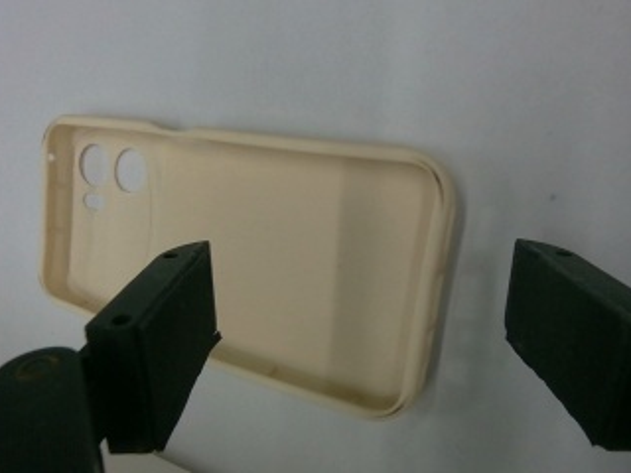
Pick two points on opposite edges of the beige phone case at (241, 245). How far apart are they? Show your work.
True span ≈ 8.7 cm
Endpoints: (230, 365), (253, 135)
Span in pixels = √((253 - 230)² + (365 - 135)²) = 231 px
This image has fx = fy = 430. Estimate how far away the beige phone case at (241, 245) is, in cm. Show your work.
Distance = focal length × true span / span in pixels = 430 × 8.7 / 231 = 16.2 cm
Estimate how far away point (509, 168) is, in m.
0.120
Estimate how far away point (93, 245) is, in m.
0.193
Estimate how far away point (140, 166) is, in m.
0.177
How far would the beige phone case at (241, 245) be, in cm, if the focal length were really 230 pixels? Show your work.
Distance = focal length × true span / span in pixels = 230 × 8.7 / 231 = 8.7 cm
